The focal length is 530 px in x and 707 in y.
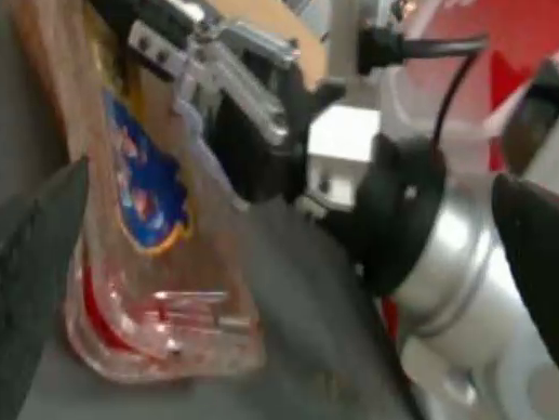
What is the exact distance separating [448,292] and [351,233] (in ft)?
0.171

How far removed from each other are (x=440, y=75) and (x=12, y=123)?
32.0cm

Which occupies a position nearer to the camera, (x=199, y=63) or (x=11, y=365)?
(x=11, y=365)

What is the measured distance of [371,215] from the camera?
255mm

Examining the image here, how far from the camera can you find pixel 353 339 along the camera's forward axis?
1.451 ft

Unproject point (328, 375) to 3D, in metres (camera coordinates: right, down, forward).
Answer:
(0.034, 0.086, 0.375)

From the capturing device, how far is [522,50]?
0.381 m

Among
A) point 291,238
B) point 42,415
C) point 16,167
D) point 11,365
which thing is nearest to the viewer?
point 11,365

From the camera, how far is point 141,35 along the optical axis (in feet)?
0.840

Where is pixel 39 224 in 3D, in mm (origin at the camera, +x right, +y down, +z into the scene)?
(-48, 2, 103)

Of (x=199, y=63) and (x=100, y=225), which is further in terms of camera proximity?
(x=199, y=63)

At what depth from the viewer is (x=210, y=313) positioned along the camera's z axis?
0.237 meters

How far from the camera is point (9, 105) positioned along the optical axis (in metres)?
0.250

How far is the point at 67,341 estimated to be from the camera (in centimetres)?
21.2

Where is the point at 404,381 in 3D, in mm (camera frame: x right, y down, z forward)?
(112, 115, 483)

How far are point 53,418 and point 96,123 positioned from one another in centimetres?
9.5

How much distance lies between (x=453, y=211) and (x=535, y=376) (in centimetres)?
7.7

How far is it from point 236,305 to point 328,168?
0.216 ft

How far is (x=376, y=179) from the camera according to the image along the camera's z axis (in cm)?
25.2

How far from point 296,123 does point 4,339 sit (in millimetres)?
170

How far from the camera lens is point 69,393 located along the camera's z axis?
0.201 m

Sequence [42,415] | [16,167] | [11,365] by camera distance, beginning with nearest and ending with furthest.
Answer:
1. [11,365]
2. [42,415]
3. [16,167]

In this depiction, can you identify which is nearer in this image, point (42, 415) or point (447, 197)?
point (42, 415)
